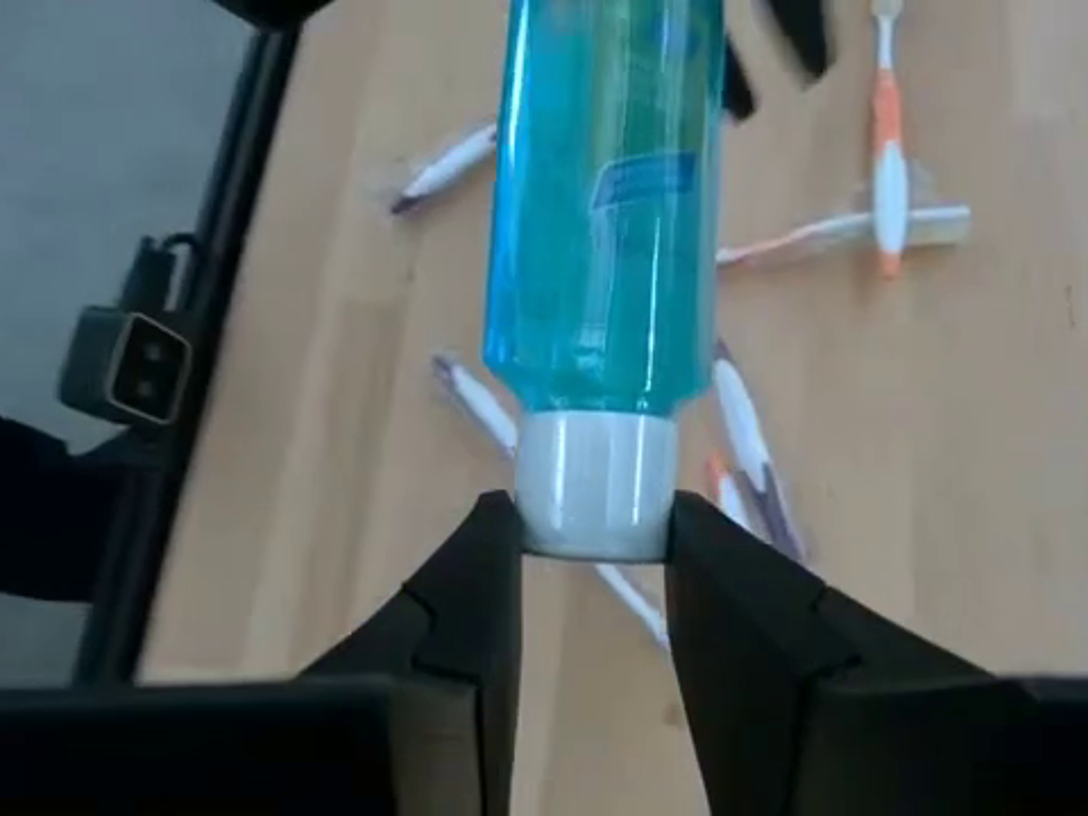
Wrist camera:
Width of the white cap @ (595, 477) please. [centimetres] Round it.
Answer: 2 centimetres
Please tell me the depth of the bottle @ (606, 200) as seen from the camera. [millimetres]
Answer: 98 millimetres
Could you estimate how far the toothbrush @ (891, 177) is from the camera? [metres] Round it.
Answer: 0.32 metres
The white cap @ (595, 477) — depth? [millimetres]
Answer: 96 millimetres
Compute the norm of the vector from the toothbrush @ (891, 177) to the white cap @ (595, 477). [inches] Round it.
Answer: 12 inches
